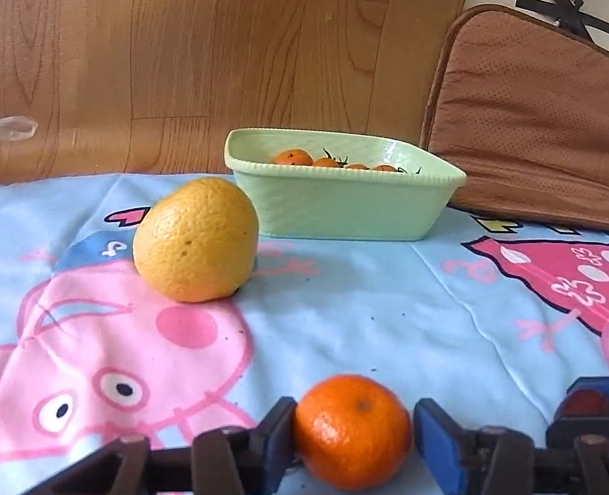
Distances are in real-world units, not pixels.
- For the log: distance between the spot at pixel (283, 5) and the spot at pixel (499, 318)? Roughly is fine.
- ~38 cm
- What's the camera's distance to the spot at pixel (508, 104)? Roughly is fine.
- ~50 cm
- Assess if the spot at pixel (275, 61) is at a larger distance from the camera than the spot at pixel (190, 205).
- yes
- Which is more close to camera, the spot at pixel (499, 318) or the spot at pixel (547, 465)?
- the spot at pixel (547, 465)
- Guess how far the spot at pixel (235, 4) is from the lens. Roughly is fine.
- ~42 cm
- What distance is the spot at pixel (283, 5) from the camera at? Roughly is fine.
- ~43 cm
- Estimate the true distance between the spot at pixel (275, 61) and the spot at pixel (547, 465). Roughly is fine.
- ~46 cm
- Kindly provide the distance between the spot at pixel (508, 104) and the spot at pixel (235, 4). Roughly is fine.
- ~34 cm
